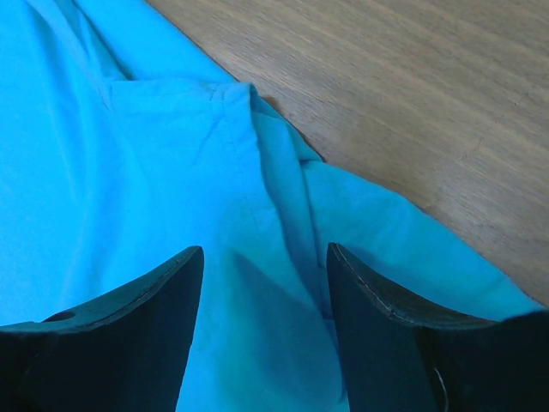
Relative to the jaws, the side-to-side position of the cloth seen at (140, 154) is 67 mm left.
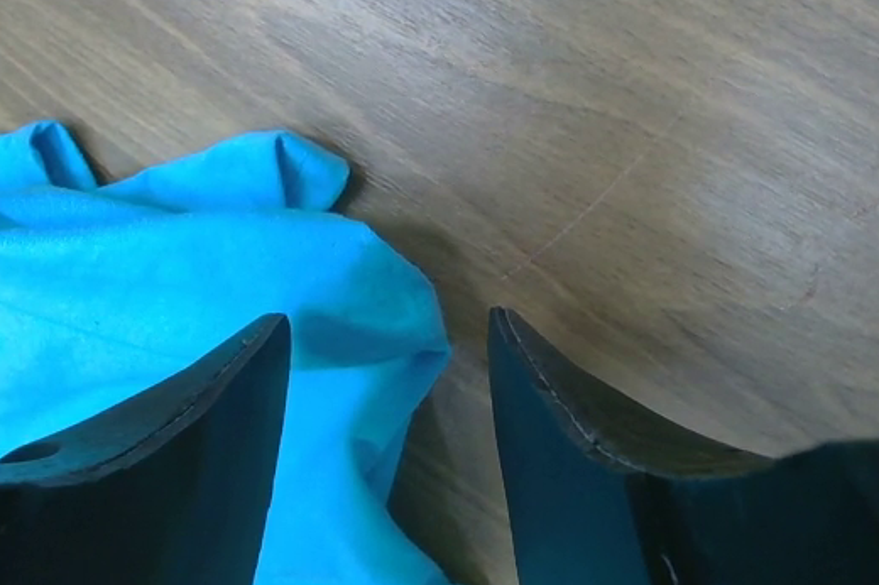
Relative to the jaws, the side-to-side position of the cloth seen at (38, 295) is 93 mm left.
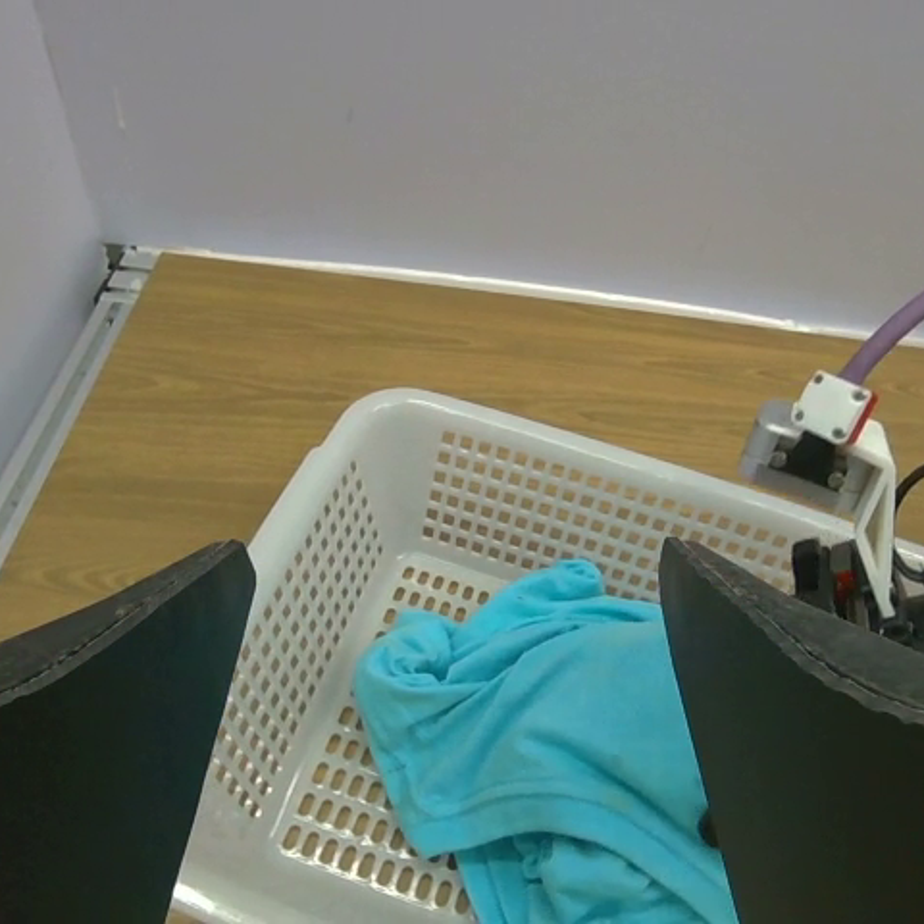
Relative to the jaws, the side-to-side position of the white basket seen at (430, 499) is 25 mm left.
